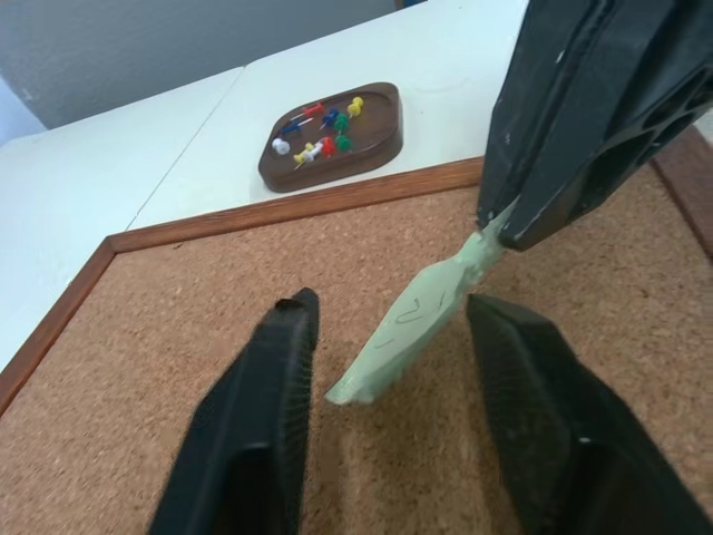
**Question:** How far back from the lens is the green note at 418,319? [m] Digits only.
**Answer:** 0.106

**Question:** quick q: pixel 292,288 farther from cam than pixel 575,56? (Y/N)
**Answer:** Y

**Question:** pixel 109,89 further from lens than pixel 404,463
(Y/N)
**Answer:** Y

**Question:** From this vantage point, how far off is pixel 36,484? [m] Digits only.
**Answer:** 0.148

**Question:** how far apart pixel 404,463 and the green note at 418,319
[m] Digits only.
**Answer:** 0.038

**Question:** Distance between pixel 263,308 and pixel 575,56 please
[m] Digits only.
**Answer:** 0.134

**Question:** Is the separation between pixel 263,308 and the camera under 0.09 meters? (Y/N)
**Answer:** N

